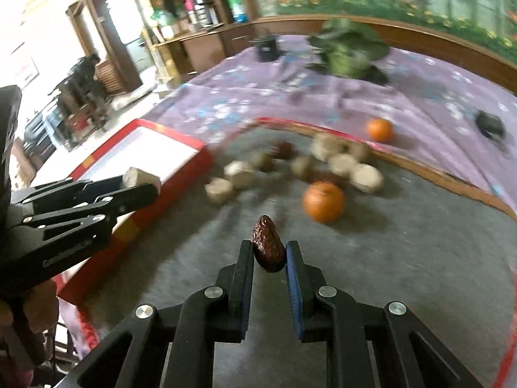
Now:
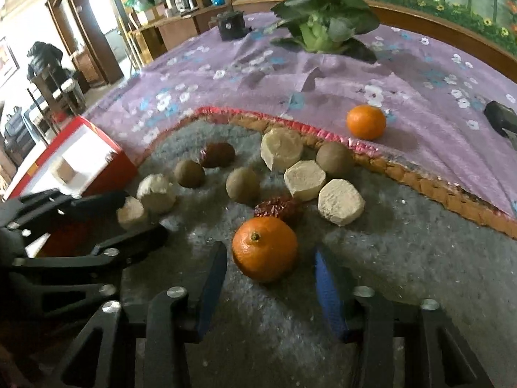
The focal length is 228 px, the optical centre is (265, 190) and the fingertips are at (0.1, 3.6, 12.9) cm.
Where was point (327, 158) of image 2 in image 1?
[357, 152]
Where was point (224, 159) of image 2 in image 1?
[287, 153]
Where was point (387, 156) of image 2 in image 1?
[394, 152]
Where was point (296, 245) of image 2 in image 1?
[344, 200]
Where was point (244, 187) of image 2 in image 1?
[306, 169]
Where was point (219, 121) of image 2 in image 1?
[277, 128]
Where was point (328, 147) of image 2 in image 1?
[357, 146]
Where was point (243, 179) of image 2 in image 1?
[305, 164]
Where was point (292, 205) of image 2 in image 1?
[337, 179]
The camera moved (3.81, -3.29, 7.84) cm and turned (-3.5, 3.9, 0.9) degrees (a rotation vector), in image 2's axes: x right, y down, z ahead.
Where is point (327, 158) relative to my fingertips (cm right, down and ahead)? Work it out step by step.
In image 1: (357, 152)
Lens distortion: too large to triangulate
Depth ≈ 13.9 cm
Right of the camera = (x - centre x) × depth / focal length = (327 - 265) × 13.9 / 228 = 3.8 cm
Down from the camera = (y - centre y) × depth / focal length = (158 - 190) × 13.9 / 228 = -2.0 cm
From the fingertips = (right, down, depth) - fingertips = (3.8, -2.0, 13.9) - (0.1, 3.6, 12.9) = (3.7, -5.6, 1.0) cm
Between the fingers? no
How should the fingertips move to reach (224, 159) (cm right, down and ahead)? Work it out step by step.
In image 1: (287, 153)
Lens distortion: small
Corrected for the turn = (287, 153) rotated by (3.5, -3.9, -0.9) degrees = (271, 139)
Disparity in x = 271 - 224 = 47 px
Pixels from centre = 271 - 265 = 6 px
Depth = (focal length × move right - pixels from centre × move ahead) / disparity = (228 × 3.81 - 6 × 7.84) / 47 = (868.68 - 47.04) / 47 = 821.64 / 47 = 17.5 cm
Right of the camera = (x - centre x) × depth / focal length = (224 - 265) × 17.5 / 228 = -3.1 cm
Down from the camera = (y - centre y) × depth / focal length = (159 - 190) × 17.5 / 228 = -2.4 cm
From the fingertips = (right, down, depth) - fingertips = (-3.1, -2.4, 17.5) - (0.1, 3.6, 12.9) = (-3.2, -6.0, 4.6) cm
Between the fingers? no
